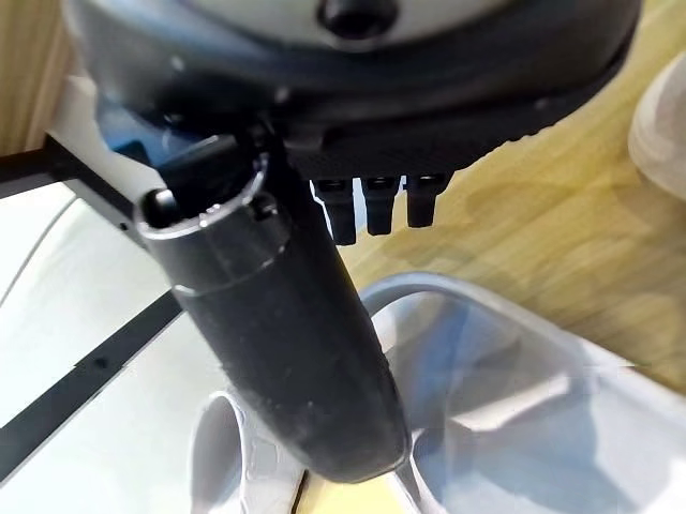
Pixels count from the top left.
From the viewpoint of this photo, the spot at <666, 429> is 115 millimetres away.
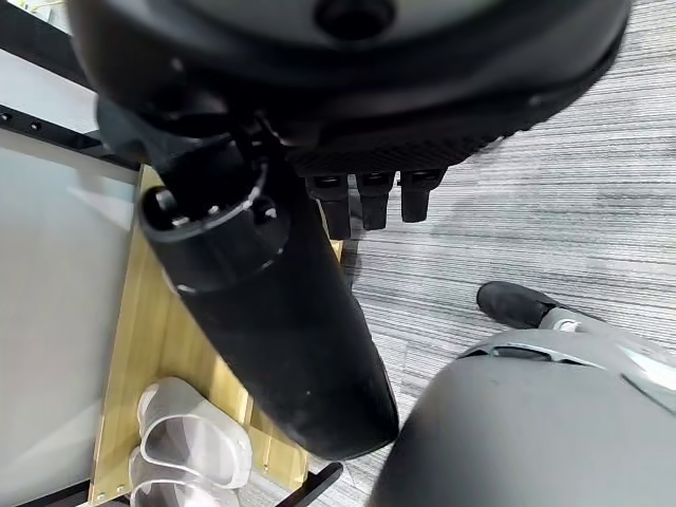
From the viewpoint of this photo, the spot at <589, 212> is 521 millimetres away.
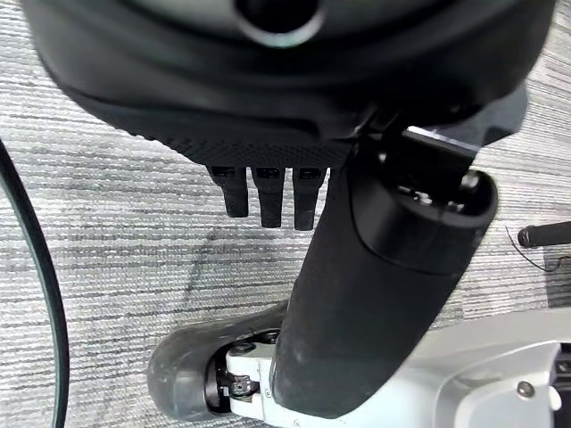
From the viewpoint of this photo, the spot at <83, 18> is 37 millimetres away.
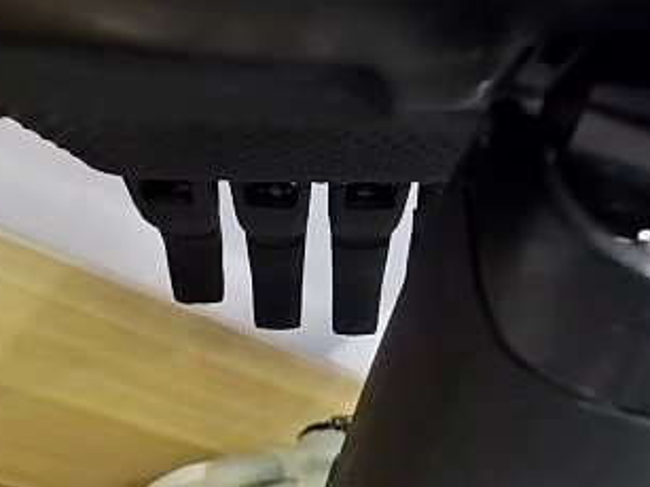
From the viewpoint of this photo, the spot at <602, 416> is 53 millimetres away.
